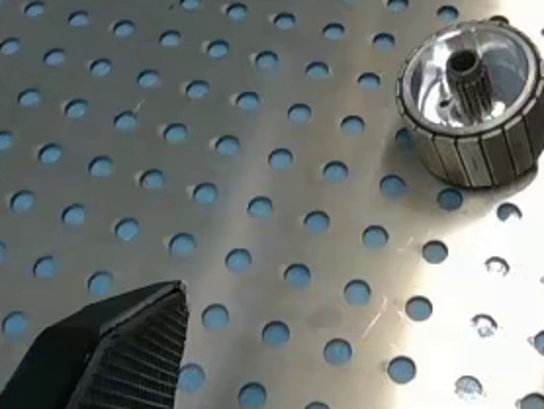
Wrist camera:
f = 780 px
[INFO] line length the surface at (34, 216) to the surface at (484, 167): 0.12 meters
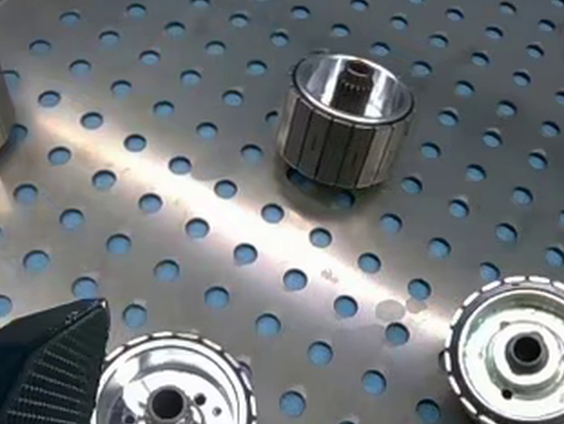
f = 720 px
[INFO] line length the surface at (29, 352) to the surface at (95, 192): 0.14 meters
